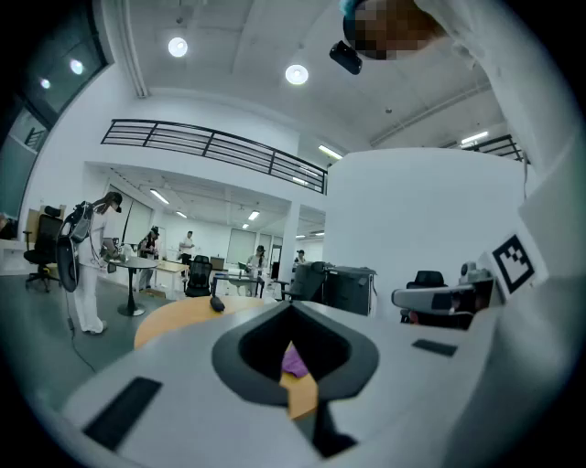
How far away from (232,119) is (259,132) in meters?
0.809

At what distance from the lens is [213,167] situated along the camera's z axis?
2.365 m

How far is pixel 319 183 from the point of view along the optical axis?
144.85 inches

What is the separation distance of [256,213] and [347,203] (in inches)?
101.66

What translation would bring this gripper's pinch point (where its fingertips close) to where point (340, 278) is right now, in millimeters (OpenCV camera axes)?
(609, 512, 1502)

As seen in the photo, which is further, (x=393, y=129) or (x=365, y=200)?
(x=393, y=129)

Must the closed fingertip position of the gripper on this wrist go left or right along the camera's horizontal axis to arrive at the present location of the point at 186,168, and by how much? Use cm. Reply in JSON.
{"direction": "left", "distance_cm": 200.9}

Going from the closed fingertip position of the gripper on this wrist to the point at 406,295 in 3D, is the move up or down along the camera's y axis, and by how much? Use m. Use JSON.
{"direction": "down", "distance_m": 0.027}

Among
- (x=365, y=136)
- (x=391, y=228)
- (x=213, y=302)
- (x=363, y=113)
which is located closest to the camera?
(x=213, y=302)

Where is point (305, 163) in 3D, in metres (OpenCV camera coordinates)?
(0.391, -1.845, 3.387)

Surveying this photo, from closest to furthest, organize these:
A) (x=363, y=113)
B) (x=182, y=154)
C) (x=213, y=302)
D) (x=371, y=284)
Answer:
1. (x=213, y=302)
2. (x=371, y=284)
3. (x=182, y=154)
4. (x=363, y=113)

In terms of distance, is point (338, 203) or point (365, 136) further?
point (365, 136)

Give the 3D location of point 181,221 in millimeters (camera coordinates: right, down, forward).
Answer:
(-4781, -501, 5148)

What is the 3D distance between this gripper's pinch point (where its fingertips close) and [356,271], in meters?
1.708

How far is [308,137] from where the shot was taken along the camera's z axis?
4.094 metres

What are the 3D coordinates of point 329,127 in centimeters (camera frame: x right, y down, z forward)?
(124.9, -342.0, 372.9)

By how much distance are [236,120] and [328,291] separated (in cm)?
428.5

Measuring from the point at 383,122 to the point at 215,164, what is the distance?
556.1cm

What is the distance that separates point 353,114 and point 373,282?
17.081ft

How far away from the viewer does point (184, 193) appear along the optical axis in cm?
336.8

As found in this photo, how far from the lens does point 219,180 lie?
2.401 metres

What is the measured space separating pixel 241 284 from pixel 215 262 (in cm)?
397.8

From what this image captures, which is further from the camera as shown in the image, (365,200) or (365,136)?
(365,136)

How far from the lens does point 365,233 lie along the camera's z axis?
7.242 ft

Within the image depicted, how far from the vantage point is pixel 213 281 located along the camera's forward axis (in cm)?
228.0

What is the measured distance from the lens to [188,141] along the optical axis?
227.4cm

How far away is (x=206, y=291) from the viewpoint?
2.519 metres
